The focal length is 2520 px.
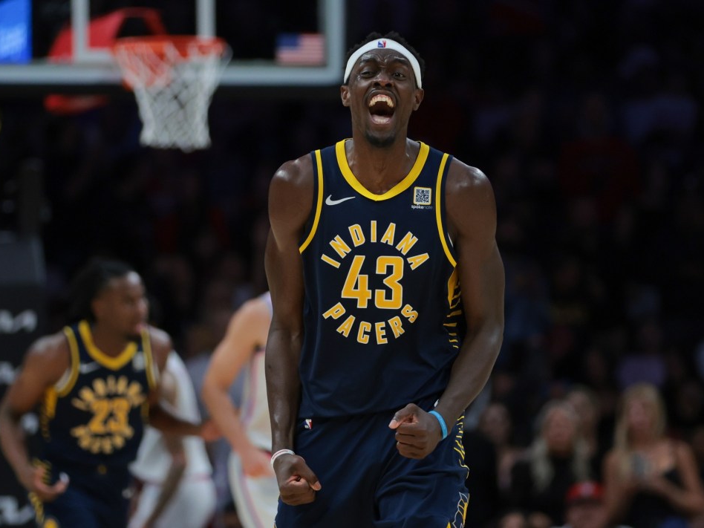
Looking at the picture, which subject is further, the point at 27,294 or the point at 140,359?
the point at 27,294

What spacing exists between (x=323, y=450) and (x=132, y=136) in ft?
52.0

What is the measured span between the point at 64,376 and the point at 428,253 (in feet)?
16.4

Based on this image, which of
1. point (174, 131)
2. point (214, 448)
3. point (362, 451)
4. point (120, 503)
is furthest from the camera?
point (214, 448)

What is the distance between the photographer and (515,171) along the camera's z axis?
876 inches

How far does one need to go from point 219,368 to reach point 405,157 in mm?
4388

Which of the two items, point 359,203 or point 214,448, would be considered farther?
point 214,448

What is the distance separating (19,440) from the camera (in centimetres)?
1181

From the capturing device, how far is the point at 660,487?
1563 cm

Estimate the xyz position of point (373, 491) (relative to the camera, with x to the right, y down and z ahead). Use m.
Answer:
(0.06, 0.64, 7.11)

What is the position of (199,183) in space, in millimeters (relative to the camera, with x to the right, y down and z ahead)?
(-1358, -714, 22397)

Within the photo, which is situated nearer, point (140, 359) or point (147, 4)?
point (140, 359)

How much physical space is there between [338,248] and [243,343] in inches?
168

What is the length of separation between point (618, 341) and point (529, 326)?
0.84m

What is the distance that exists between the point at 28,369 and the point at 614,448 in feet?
18.3

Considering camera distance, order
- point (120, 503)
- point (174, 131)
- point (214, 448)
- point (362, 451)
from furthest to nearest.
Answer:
point (214, 448) → point (174, 131) → point (120, 503) → point (362, 451)

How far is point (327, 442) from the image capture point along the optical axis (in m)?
7.23

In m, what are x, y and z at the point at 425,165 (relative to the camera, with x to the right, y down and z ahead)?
(0.22, -0.29, 7.34)

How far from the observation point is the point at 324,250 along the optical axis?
7.23 meters

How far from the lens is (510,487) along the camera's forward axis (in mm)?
16192

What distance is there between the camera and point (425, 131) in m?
23.1

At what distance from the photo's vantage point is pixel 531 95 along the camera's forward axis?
23039mm

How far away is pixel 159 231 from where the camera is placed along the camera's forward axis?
21.9 meters
